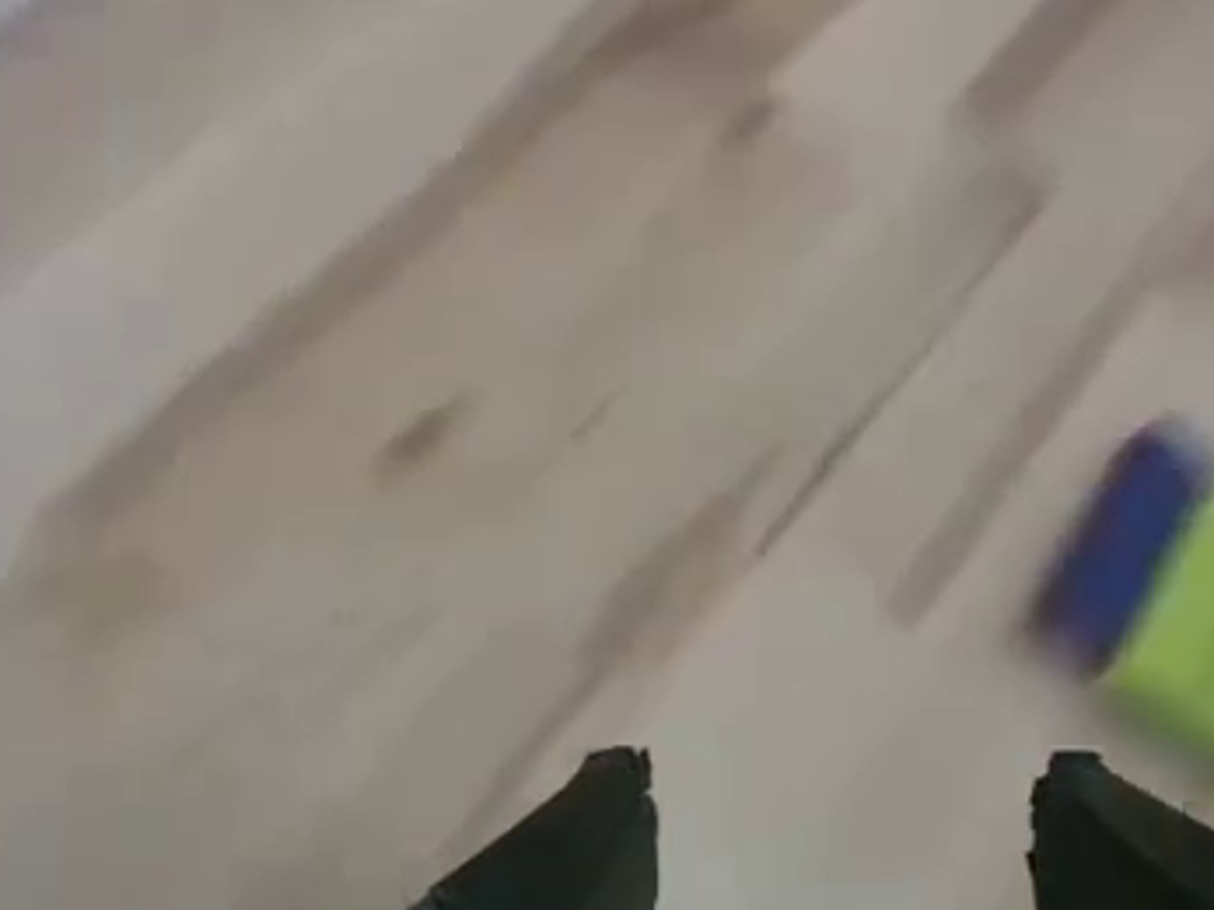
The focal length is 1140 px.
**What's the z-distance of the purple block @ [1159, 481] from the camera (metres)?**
Approximately 0.323 m

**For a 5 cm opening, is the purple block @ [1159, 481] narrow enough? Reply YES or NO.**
YES

